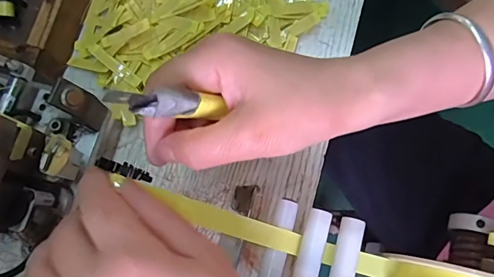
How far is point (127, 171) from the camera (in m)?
0.228
